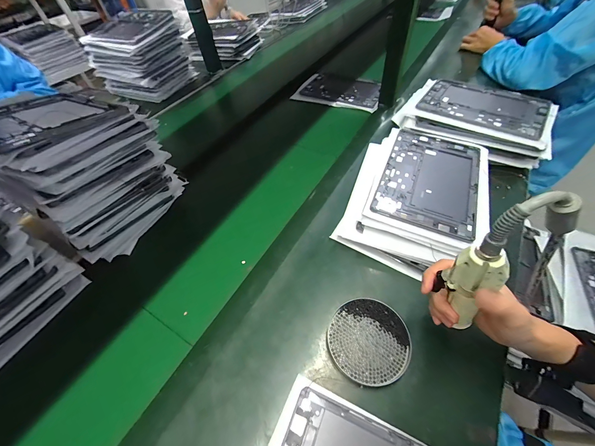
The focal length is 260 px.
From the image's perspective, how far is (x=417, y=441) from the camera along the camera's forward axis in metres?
0.307

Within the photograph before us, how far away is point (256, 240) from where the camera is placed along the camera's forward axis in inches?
22.66

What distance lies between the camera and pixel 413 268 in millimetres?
433

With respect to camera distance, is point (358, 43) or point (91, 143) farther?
point (358, 43)

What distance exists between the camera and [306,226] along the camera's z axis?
509 millimetres

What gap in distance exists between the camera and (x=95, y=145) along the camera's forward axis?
0.392 m

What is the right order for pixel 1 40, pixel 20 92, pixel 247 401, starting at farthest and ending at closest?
pixel 1 40 → pixel 20 92 → pixel 247 401

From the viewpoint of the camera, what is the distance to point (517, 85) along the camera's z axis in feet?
2.356

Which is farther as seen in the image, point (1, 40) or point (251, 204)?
point (1, 40)

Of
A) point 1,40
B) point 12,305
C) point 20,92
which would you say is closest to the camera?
point 12,305

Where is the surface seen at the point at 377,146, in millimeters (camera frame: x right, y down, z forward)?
(180, -174, 583)

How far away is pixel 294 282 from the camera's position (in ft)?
1.433

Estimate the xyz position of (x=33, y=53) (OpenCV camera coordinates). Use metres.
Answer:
(-1.529, -0.980, 1.493)

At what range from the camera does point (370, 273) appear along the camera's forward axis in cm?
44.2

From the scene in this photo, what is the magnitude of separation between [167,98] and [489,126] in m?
0.942

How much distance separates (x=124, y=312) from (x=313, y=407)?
54.6cm

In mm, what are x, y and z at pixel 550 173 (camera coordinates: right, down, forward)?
(916, -179, 933)

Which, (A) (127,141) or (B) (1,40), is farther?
(B) (1,40)

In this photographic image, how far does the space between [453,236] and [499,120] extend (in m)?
0.338

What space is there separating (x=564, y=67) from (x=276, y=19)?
1.107m

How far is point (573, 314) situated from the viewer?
53.5 centimetres

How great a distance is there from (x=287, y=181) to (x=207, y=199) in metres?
0.256

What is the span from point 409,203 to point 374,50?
28.46 inches
